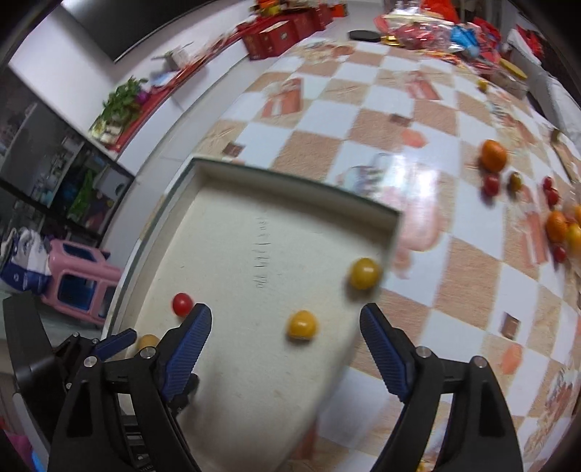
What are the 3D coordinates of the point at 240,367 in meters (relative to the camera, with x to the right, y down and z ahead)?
(-0.036, 0.098, 0.162)

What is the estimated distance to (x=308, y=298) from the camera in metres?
0.168

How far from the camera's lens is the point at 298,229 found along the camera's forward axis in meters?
0.187

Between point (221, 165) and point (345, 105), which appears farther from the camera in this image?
point (345, 105)

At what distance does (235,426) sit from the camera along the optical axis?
0.145 m

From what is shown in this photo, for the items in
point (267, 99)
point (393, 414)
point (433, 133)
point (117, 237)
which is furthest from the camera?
point (117, 237)

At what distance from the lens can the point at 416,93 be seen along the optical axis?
8.37 inches

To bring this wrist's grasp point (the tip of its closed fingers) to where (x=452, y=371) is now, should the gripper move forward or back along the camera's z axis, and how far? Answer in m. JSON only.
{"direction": "back", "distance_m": 0.071}

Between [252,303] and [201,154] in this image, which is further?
[201,154]

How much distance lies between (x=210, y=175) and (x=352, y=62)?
302 millimetres

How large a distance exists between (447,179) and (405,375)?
0.194 metres

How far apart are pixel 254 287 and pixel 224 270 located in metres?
0.033

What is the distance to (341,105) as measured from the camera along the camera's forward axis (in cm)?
23.3

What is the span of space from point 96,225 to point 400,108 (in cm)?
158.3

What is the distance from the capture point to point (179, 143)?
1222 millimetres

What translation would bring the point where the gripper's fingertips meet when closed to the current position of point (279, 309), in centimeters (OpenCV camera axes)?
(-0.5, 1.2, 4.1)

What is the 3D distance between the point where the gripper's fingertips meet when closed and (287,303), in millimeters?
42

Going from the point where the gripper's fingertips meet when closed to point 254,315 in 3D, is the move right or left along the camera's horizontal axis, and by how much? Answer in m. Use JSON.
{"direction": "left", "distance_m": 0.026}

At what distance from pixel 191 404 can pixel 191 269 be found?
0.135 m

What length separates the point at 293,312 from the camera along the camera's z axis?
167 millimetres

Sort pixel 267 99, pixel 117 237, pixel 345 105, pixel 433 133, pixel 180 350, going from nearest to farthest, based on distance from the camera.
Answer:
pixel 180 350, pixel 433 133, pixel 345 105, pixel 267 99, pixel 117 237

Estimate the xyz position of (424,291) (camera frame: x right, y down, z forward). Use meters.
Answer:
(0.109, 0.034, 0.148)

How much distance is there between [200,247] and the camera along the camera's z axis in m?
0.208

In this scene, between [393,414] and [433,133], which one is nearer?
[393,414]

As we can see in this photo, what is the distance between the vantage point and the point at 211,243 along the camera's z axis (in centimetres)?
20.5

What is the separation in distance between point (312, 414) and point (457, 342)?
128 mm

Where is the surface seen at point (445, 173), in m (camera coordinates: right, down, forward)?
(0.159, -0.074, 0.171)
